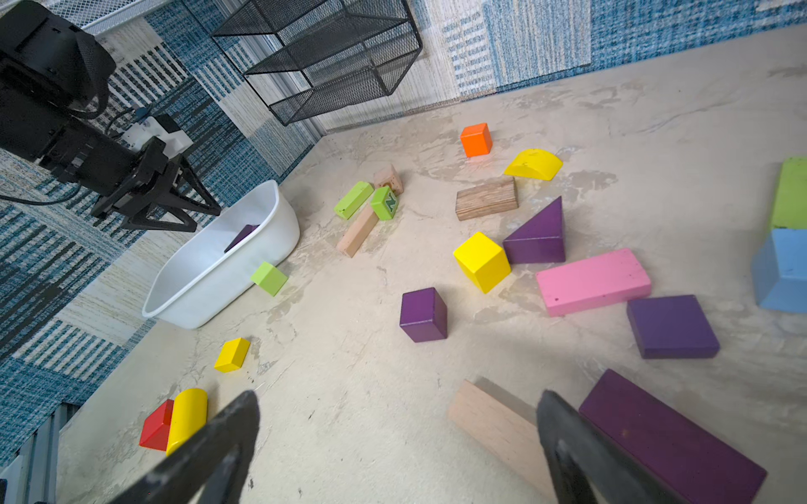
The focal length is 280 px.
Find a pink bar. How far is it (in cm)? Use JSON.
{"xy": [592, 282], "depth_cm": 18.9}
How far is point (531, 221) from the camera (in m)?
0.223
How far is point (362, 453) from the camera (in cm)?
20.7
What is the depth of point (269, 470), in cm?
23.5
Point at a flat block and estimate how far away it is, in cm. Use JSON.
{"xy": [672, 325], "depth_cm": 15.6}
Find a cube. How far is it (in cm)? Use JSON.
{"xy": [424, 313], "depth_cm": 21.8}
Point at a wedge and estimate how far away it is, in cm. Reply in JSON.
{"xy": [536, 238], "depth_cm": 21.3}
